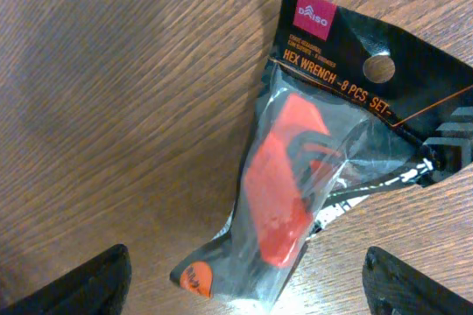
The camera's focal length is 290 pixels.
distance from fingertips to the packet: 58 mm
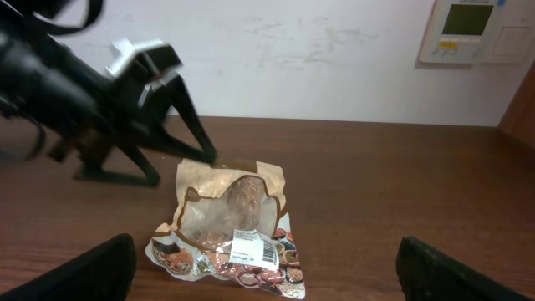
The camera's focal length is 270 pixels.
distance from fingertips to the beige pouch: 223 mm
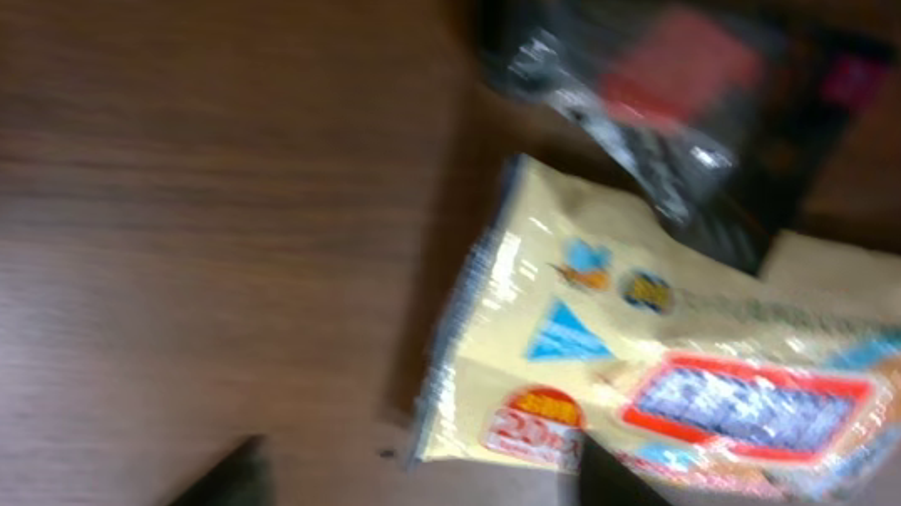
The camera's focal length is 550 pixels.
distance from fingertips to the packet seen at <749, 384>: 152 mm
